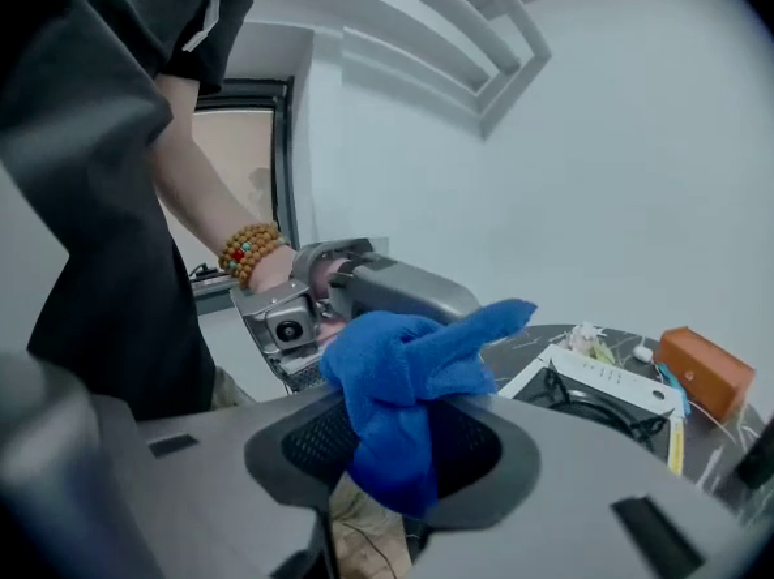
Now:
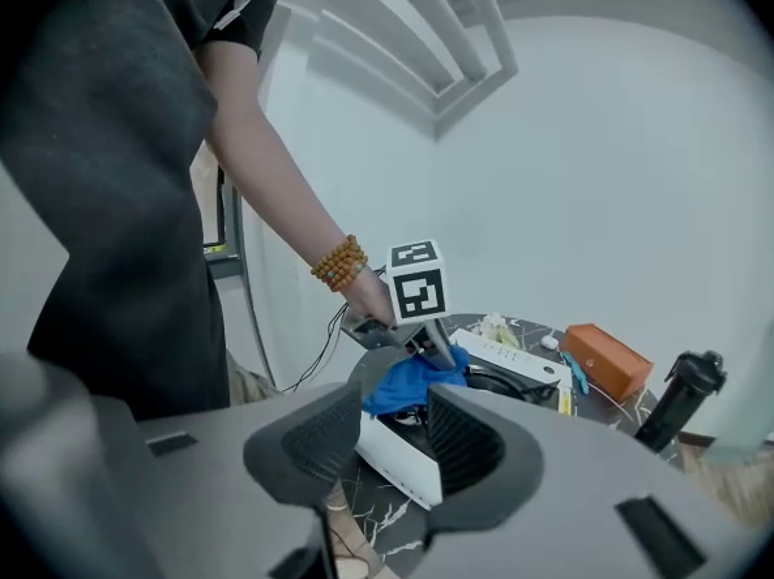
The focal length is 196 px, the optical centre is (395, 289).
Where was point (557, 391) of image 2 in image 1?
[669, 423]
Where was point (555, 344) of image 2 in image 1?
[649, 356]
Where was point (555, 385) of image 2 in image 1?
[667, 416]
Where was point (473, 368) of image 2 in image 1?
[573, 394]
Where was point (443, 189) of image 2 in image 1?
[499, 190]
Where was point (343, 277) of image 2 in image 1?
moved
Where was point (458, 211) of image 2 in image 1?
[520, 211]
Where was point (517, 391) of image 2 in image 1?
[625, 426]
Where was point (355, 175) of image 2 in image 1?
[408, 185]
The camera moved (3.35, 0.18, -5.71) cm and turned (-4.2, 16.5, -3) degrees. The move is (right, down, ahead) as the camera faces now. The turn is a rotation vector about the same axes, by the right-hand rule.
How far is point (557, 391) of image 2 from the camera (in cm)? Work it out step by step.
Same point in image 1: (669, 423)
Lens distortion: too large to triangulate
Depth ≈ 24.7 cm
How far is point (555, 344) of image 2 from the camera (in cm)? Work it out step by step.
Same point in image 1: (649, 356)
Lens distortion: too large to triangulate
Depth ≈ 49.1 cm
